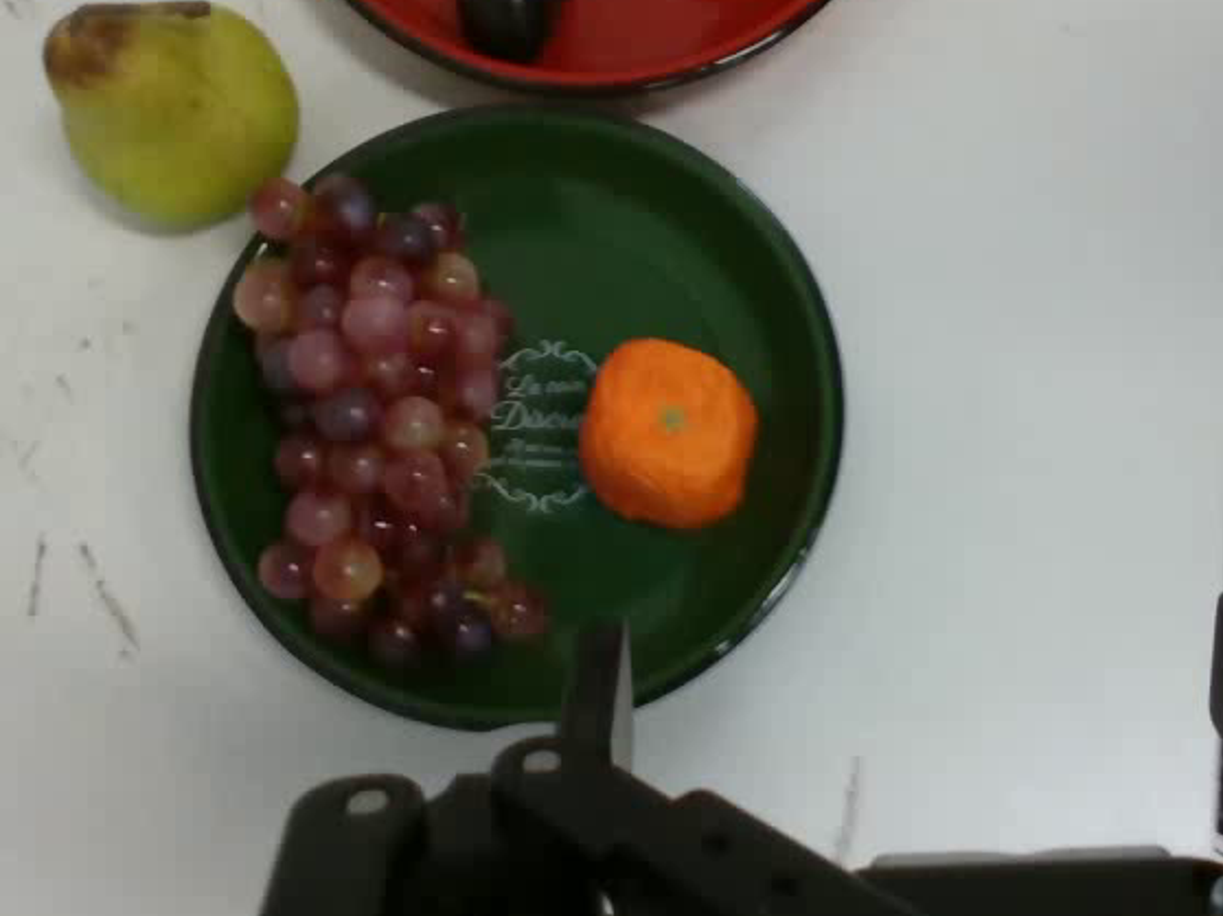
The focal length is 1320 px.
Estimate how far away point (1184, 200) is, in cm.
48.1
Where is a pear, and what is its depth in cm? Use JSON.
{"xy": [169, 106], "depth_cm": 43.0}
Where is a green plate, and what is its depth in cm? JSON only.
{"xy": [735, 239], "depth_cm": 45.3}
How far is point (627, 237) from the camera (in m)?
0.467
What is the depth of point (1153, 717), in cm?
43.6
